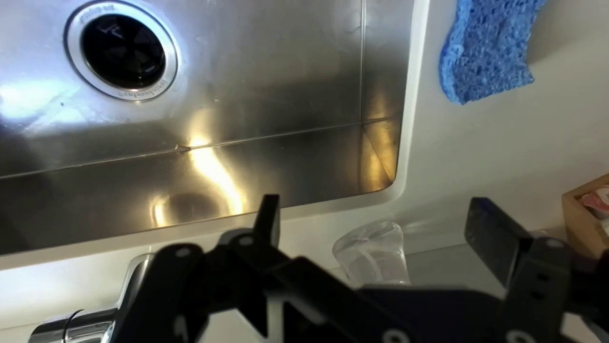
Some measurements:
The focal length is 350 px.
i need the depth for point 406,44 30.1 cm
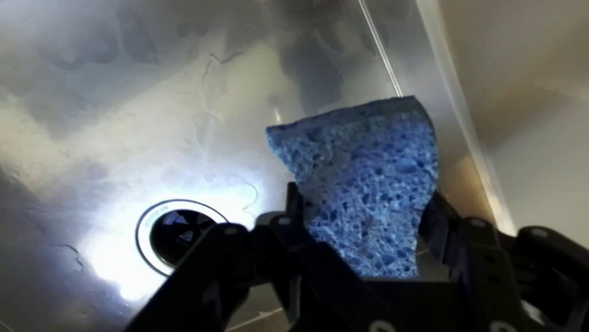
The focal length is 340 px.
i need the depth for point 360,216 14.9 cm
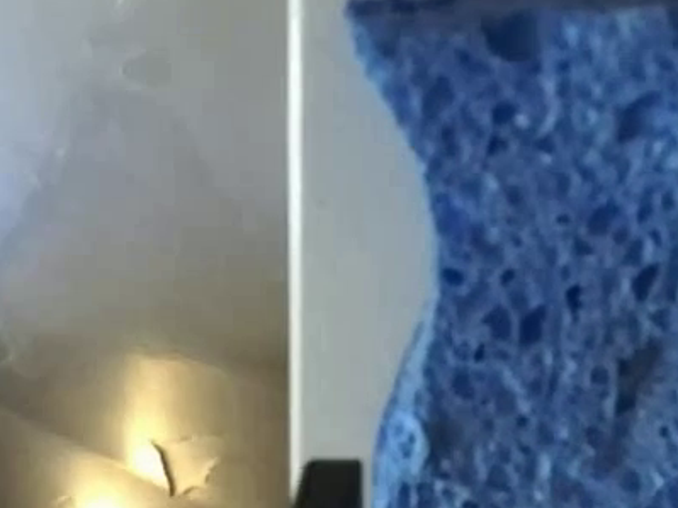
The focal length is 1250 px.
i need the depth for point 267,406 39.8 cm
